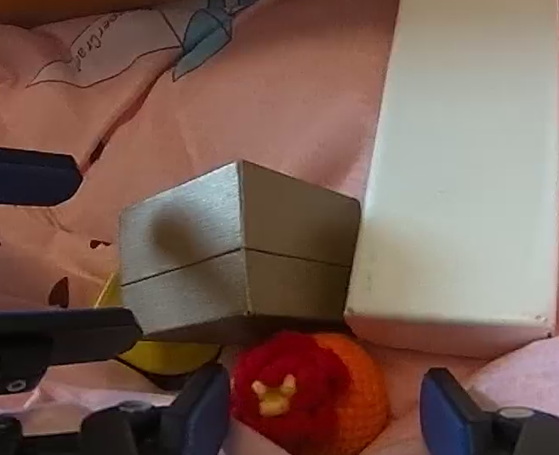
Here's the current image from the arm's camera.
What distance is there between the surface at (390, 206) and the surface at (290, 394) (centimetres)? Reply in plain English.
As the crow flies, the surface at (390, 206) to the surface at (290, 394) is 6 cm.

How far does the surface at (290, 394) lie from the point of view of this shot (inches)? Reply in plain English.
The distance from the camera to the surface at (290, 394) is 6 in.

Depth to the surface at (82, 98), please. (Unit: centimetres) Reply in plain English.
The surface at (82, 98) has a depth from the camera of 28 cm.

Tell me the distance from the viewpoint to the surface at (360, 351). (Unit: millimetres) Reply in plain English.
Measured from the camera, the surface at (360, 351) is 174 mm away.

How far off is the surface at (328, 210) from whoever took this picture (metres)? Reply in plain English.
From where the picture was taken, the surface at (328, 210) is about 0.19 m away.

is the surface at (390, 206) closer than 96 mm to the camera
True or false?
False.

